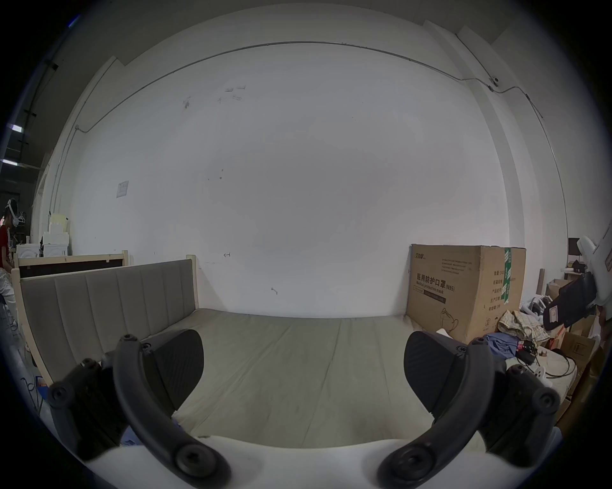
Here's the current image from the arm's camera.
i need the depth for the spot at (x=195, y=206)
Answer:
The depth is 1.148 meters.
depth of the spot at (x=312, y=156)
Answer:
1.133 meters from the camera.
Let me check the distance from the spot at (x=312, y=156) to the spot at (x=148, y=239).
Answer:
Approximately 1.475 meters.
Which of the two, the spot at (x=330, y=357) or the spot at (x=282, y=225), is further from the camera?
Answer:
Farther: the spot at (x=282, y=225)
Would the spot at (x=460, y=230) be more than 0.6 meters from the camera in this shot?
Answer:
Yes.
